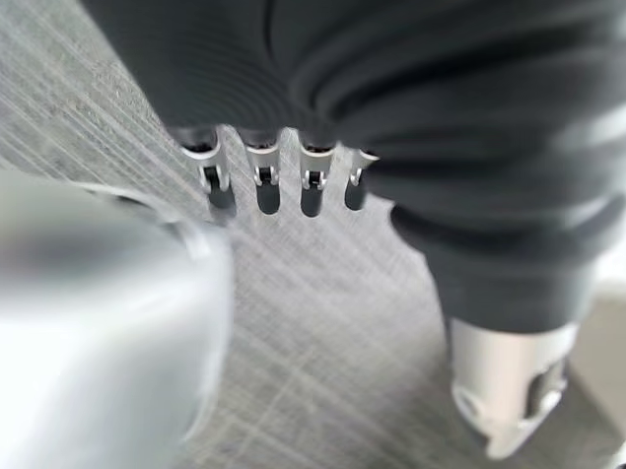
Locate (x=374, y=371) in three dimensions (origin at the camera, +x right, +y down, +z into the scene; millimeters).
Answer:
(160, 359, 784)

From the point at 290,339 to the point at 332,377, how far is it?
157mm

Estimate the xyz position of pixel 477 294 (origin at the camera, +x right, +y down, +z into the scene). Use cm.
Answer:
(3.8, 1.4, 7.0)

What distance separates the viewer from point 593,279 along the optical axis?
0.201 feet

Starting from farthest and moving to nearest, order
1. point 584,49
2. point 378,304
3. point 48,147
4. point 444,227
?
1. point 378,304
2. point 48,147
3. point 444,227
4. point 584,49

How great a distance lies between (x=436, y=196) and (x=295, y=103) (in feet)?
0.13

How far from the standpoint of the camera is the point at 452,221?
6.7 cm

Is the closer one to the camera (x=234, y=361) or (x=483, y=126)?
(x=483, y=126)

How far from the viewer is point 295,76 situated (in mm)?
69

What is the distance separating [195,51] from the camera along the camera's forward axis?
7.0cm

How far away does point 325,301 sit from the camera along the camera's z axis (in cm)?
73.1

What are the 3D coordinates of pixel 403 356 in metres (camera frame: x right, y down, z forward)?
(0.245, 0.328, 0.810)

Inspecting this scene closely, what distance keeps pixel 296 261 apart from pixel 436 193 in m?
0.64

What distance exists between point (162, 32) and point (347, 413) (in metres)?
0.87

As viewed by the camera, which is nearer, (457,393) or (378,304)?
(457,393)

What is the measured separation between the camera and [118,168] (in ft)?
1.91

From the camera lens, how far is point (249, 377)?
0.69 meters

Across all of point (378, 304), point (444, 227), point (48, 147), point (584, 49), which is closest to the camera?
point (584, 49)

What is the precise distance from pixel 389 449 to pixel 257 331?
0.52 metres

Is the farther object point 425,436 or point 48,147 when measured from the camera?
point 425,436

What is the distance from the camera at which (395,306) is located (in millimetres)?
793

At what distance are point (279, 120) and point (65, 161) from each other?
0.64 metres

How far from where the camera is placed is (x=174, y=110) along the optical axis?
0.09 meters
